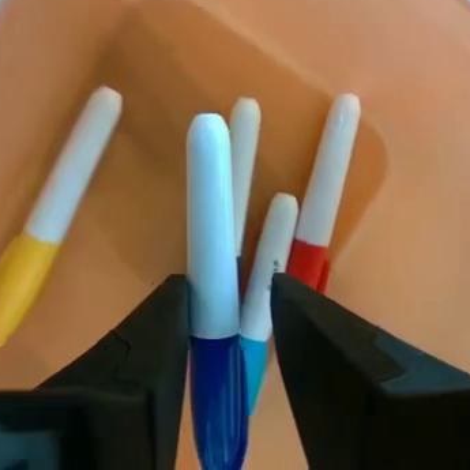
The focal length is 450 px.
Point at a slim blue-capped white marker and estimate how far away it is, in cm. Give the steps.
Location: (220, 414)
Edge pixels: (190, 293), (237, 290)
Span in the image = √((237 - 190)² + (293 - 290)²) = 47 px
Actual span ≈ 1.1 cm
Depth = focal length · actual span / span in the image = 450 · 1.1 / 47 = 10.5 cm
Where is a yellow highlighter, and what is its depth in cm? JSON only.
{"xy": [23, 266], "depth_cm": 13.9}
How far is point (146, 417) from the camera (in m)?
0.058
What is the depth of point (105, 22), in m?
0.141
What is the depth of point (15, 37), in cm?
13.8
